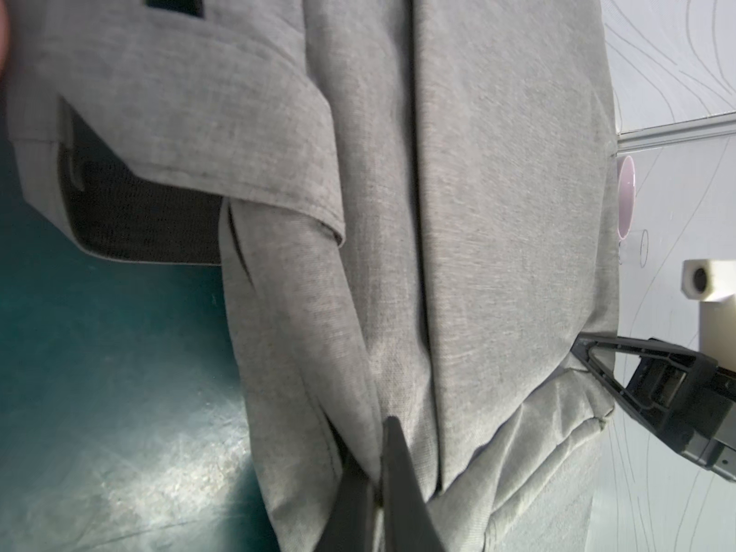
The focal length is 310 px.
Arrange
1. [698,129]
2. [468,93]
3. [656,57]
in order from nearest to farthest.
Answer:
[468,93]
[656,57]
[698,129]

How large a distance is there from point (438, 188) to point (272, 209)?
0.070m

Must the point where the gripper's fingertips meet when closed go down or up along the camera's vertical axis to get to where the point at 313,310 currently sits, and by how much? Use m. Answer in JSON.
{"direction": "up", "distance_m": 0.041}

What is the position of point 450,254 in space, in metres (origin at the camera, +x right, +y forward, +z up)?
(0.035, 0.129, 0.009)

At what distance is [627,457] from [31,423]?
932mm

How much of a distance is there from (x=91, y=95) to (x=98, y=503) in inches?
5.93

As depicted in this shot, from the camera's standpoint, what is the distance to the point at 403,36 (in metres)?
0.116

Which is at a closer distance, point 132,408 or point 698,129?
point 132,408

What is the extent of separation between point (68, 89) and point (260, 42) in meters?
0.040

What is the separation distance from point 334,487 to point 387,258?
0.222 ft

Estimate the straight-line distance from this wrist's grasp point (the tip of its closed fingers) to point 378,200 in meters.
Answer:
0.074

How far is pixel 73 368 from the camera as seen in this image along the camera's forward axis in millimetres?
123

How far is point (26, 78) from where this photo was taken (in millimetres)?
73

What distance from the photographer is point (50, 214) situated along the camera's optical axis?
3.93 inches

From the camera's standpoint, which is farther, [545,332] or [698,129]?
[698,129]

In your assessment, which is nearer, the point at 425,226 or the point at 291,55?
the point at 291,55

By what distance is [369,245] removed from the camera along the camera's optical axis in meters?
0.107

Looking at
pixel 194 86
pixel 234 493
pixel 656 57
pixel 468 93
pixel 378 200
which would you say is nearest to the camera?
pixel 194 86

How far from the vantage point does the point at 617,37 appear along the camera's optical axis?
446mm

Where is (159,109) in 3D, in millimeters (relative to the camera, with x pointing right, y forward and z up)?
(-44, 65, 33)

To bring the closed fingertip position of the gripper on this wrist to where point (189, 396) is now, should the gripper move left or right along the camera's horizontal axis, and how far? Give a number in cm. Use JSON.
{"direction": "left", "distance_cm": 8.7}

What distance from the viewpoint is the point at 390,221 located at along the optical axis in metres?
0.110

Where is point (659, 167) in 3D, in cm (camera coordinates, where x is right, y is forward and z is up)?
(61.8, 63.1, 21.6)

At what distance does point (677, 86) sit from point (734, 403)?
56.7 cm

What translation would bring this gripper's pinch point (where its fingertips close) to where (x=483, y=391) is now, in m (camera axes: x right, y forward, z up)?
(0.056, 0.059, -0.006)

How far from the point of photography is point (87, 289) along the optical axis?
123mm

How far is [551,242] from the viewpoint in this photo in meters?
0.213
